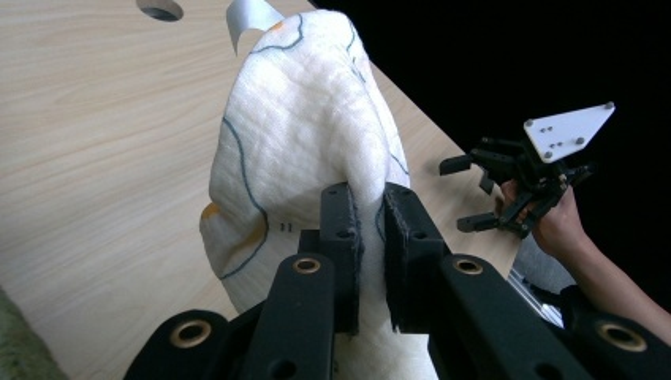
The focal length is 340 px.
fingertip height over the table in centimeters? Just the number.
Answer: 18.7
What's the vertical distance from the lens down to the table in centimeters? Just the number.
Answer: 27.0
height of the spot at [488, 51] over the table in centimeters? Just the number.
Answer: 9.0
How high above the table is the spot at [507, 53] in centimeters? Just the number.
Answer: 10.4
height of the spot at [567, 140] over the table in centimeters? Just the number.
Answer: 14.7
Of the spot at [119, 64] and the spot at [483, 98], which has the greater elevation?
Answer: spot at [483, 98]
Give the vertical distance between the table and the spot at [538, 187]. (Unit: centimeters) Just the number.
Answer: 9.5
